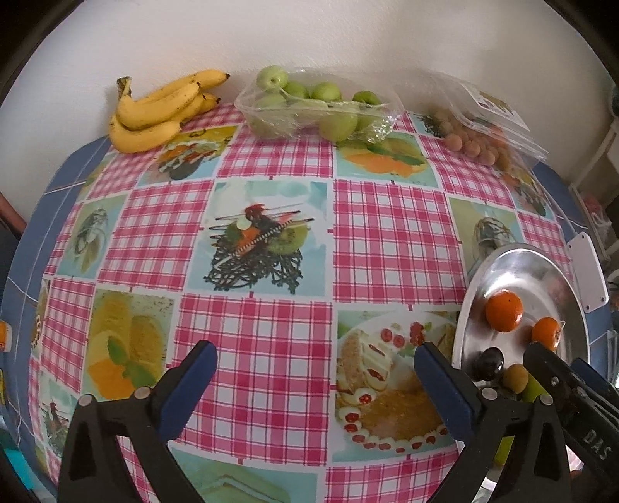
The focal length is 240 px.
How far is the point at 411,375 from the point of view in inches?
6.07

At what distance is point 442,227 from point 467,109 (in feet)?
0.54

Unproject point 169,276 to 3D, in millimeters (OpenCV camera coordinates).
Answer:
(-127, 4, 182)

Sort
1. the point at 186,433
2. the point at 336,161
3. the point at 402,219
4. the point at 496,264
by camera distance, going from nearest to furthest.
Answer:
the point at 186,433 → the point at 496,264 → the point at 402,219 → the point at 336,161

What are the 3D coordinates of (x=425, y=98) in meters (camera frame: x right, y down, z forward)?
(0.184, -0.286, 0.280)

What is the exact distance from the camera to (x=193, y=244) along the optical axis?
195 millimetres

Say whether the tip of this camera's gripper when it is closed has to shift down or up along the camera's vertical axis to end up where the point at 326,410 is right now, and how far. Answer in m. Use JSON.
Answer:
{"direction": "down", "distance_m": 0.061}

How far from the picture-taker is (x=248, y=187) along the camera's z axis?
0.22m

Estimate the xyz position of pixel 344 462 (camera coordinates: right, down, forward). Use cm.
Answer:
(2.2, 13.4, 12.7)

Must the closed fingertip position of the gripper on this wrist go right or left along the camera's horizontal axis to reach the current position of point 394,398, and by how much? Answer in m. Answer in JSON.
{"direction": "right", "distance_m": 0.058}

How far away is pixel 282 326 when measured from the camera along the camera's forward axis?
0.17 metres

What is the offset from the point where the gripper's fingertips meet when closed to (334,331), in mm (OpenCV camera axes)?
(16, 8, 37)

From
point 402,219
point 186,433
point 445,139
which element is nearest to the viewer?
point 186,433

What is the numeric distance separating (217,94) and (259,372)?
1.336 ft

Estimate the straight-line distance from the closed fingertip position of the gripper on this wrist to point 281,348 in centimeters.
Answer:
4.4

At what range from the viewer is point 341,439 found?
5.33 inches

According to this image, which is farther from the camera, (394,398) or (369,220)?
(369,220)

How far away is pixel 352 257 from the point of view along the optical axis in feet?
0.63

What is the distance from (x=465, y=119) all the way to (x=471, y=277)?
188 millimetres

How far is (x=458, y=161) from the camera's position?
25.7 cm

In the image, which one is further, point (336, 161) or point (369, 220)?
point (336, 161)

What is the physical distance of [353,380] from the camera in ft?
0.50

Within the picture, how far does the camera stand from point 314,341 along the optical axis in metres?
0.16

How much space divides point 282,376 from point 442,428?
5.20 inches

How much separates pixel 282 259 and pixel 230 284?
4.7 centimetres

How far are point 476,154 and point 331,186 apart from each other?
0.768ft

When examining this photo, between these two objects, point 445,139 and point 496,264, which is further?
point 445,139
